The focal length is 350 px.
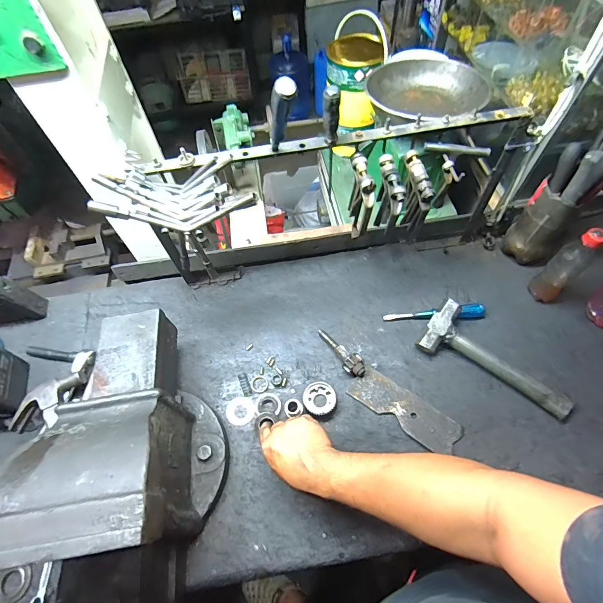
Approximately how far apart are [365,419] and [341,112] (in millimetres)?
796

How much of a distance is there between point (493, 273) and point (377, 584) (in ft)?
3.253

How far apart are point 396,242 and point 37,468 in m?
0.765

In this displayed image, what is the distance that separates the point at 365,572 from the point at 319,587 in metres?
0.157

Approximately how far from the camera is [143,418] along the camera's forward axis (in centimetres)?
45.5

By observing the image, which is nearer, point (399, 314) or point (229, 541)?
point (229, 541)

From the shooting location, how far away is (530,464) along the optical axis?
0.593m

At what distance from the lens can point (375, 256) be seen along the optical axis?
83.1 centimetres

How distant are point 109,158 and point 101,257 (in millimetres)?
404

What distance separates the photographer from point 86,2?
716 millimetres

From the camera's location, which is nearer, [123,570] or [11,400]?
[123,570]

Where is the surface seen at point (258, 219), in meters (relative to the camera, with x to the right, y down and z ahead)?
(-0.121, -0.231, 1.004)

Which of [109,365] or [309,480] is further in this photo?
[109,365]

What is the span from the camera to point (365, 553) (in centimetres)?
55.2

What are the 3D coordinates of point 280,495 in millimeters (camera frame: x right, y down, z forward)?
(-35, 326, 596)

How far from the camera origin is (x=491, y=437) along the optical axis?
2.030ft

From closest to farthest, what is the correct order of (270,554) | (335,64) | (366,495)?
(366,495)
(270,554)
(335,64)

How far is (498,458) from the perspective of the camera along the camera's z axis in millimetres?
607

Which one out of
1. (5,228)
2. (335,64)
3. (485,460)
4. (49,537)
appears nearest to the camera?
(49,537)

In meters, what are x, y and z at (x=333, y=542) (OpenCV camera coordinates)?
(0.050, 0.381, 0.561)

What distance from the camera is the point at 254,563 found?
0.542 m

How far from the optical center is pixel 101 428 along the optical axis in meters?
0.451

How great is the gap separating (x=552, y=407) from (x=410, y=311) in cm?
29.8
